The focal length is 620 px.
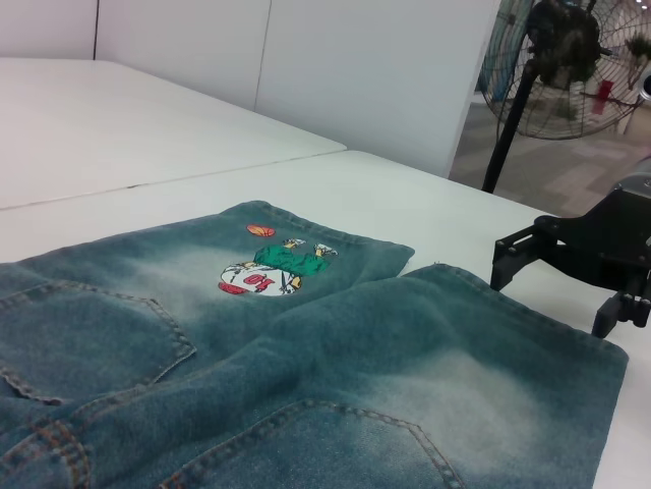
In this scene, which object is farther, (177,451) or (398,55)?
(398,55)

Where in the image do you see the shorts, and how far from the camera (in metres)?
(306, 357), 0.383 metres

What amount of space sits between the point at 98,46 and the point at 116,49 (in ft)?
0.159

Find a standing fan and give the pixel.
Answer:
(570, 61)

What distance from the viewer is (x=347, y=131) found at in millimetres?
1092

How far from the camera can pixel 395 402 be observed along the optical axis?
1.248 feet

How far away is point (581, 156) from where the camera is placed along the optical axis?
3.595m

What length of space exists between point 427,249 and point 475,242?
80mm

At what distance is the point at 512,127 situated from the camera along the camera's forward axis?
6.386 feet

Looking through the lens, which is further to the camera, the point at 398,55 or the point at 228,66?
the point at 228,66

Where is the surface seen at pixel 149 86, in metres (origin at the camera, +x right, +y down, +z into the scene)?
(-0.315, -0.302, 1.160)

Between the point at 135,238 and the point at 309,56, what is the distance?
2.239ft

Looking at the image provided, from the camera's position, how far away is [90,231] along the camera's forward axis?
0.528 m

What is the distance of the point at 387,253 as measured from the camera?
585 millimetres

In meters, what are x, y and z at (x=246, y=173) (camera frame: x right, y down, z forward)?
(-0.090, -0.094, 0.779)

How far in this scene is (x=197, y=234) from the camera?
0.561m

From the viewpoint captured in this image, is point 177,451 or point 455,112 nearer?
point 177,451

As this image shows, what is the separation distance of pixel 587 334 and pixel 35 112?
72.1 cm

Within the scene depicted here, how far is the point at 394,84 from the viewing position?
1.034 meters
